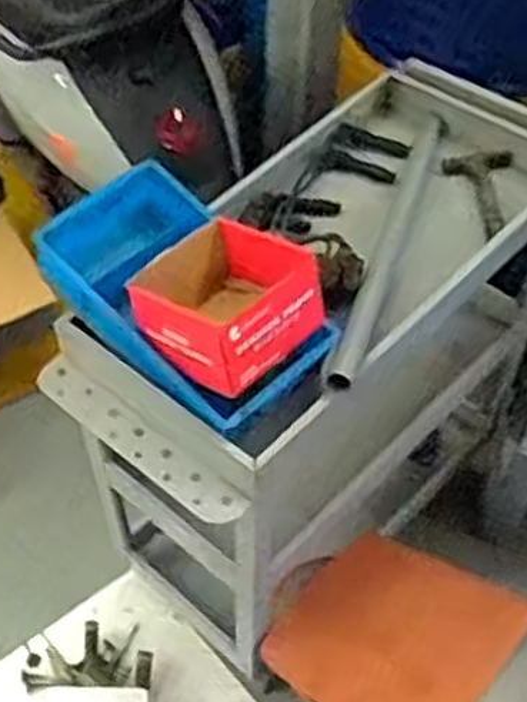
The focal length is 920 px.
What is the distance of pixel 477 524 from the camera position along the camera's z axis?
182.2cm

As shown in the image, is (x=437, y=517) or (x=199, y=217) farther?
(x=437, y=517)

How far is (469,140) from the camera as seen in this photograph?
147.9 cm

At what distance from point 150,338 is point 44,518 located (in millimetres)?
909

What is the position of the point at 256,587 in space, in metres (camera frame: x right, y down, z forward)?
(-0.010, 0.353, 1.348)

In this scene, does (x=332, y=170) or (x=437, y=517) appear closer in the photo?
(x=332, y=170)

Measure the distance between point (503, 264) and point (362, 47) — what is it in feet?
1.989

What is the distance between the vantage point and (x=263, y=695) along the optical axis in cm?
156.2

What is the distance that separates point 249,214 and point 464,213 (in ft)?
1.068

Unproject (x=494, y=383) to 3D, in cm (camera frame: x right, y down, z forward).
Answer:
(44.5, 6.7, 183.2)

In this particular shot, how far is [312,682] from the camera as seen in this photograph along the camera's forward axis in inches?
52.74

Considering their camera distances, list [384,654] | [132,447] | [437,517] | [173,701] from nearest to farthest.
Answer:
1. [132,447]
2. [384,654]
3. [173,701]
4. [437,517]

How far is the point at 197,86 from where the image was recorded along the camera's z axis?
1.815m

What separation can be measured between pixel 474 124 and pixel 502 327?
378 millimetres

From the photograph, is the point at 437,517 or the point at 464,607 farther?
the point at 437,517

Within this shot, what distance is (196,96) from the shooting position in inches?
72.17

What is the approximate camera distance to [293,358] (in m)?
1.118

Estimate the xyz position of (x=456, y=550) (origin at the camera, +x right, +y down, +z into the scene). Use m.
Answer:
(0.379, 0.395, 1.821)

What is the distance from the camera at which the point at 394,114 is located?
1.492m

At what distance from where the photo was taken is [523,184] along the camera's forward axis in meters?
1.451

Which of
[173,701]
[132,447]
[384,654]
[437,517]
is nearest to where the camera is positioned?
[132,447]

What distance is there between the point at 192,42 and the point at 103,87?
192 mm

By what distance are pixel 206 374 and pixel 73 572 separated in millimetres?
972
